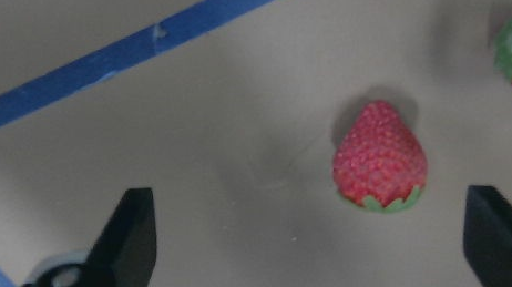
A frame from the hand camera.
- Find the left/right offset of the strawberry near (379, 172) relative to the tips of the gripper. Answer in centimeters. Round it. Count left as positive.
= -2
